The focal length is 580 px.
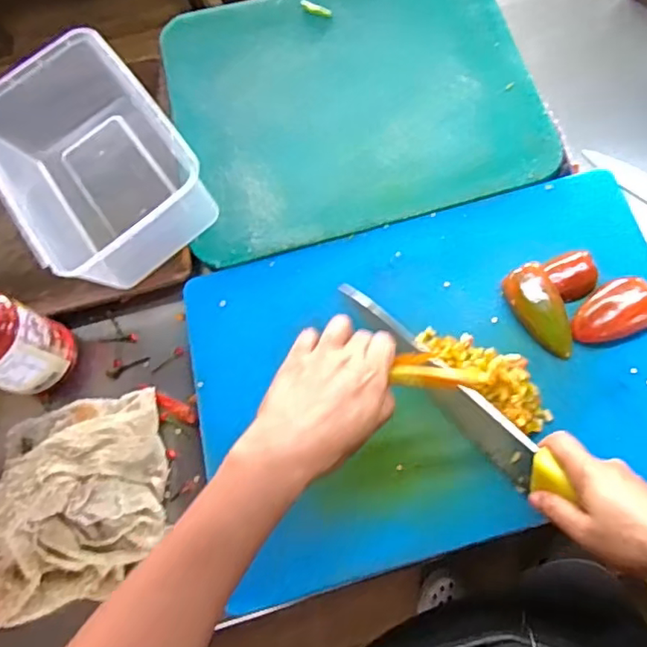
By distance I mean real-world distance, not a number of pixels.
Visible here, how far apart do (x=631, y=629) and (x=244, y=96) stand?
0.70 m

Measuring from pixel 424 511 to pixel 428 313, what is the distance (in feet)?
0.57

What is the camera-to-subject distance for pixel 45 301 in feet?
2.11

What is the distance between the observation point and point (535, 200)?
549 mm

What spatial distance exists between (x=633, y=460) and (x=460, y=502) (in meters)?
0.15

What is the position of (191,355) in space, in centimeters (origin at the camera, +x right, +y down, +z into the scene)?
(-11.8, 2.8, 57.5)

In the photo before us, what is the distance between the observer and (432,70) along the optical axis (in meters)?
0.61

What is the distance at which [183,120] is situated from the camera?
25.36 inches

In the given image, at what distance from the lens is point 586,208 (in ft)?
1.76

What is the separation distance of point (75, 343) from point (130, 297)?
0.211 feet

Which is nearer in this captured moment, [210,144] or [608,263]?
[608,263]

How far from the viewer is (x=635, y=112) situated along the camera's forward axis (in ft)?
1.90

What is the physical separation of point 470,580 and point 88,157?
39.33 inches

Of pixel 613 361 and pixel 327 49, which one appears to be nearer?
pixel 613 361

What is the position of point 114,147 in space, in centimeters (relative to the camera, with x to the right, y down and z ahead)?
(-22.7, -19.8, 67.8)

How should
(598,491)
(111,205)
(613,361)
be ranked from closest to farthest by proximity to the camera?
1. (598,491)
2. (613,361)
3. (111,205)

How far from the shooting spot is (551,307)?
49.4cm

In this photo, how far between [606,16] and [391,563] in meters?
0.64

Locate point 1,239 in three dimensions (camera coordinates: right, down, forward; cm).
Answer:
(-33.2, -9.2, 67.1)

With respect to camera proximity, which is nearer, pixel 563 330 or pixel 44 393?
pixel 563 330

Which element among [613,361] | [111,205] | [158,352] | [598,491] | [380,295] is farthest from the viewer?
[111,205]

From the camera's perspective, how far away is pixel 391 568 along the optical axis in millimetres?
485

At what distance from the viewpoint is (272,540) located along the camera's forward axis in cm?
49.8
